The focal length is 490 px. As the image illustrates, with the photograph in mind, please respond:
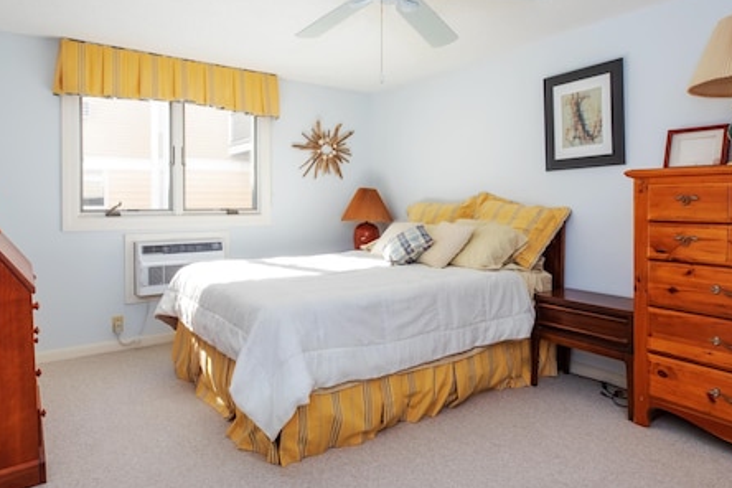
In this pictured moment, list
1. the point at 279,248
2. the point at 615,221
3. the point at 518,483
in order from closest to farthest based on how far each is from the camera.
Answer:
the point at 518,483
the point at 615,221
the point at 279,248

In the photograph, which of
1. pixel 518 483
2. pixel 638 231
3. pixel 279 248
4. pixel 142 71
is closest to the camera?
pixel 518 483

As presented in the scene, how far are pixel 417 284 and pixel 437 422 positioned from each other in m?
0.69

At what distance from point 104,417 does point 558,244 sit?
9.29 feet

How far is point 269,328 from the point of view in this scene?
209cm

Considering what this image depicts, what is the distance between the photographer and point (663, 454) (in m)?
2.16

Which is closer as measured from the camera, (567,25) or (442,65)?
(567,25)

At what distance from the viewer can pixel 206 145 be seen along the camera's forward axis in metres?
4.16

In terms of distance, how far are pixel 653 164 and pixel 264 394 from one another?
7.99 feet

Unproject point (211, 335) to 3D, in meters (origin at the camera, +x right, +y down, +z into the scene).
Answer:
(-0.76, 0.45, 2.52)

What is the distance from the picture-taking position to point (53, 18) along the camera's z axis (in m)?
3.00

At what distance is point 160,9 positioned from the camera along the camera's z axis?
2818mm

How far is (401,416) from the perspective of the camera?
8.25 feet

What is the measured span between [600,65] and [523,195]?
1.00 metres

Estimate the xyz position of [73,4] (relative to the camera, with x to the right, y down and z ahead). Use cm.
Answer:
(-166, -137, 277)

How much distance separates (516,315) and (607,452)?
864 mm

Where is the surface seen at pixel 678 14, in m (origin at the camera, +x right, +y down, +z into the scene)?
(1.73, -1.27, 2.59)

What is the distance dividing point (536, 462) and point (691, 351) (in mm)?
856

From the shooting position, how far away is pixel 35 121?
11.2ft

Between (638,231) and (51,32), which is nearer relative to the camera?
(638,231)

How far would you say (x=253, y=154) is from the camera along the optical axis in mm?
4353

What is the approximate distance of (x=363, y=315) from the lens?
90.9 inches

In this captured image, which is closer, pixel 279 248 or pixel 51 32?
pixel 51 32
